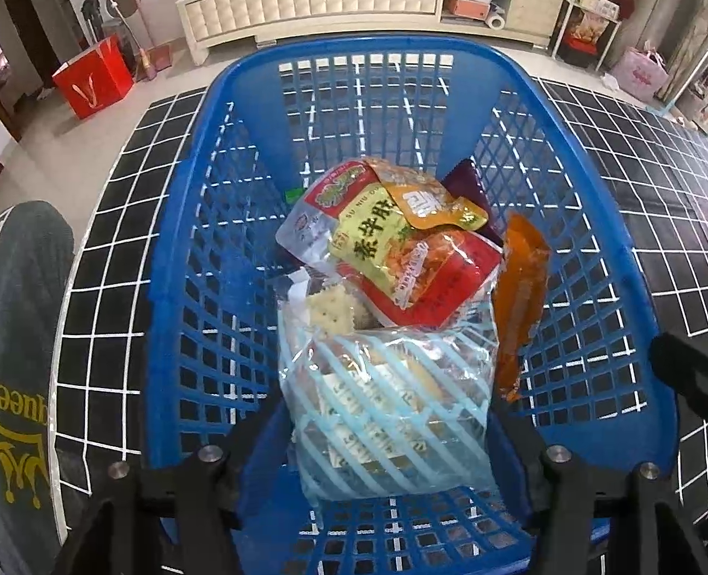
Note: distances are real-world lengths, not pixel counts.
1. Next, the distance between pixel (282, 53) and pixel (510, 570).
Straight line: 0.246 m.
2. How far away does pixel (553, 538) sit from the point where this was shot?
Close to 0.042 m.
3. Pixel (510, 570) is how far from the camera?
Depth: 0.057 m.
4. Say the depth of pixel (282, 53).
0.157 m from the camera.
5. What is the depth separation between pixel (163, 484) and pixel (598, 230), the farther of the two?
Pixel (598, 230) is 0.039 m farther back.
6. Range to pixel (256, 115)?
It's 0.176 m away.
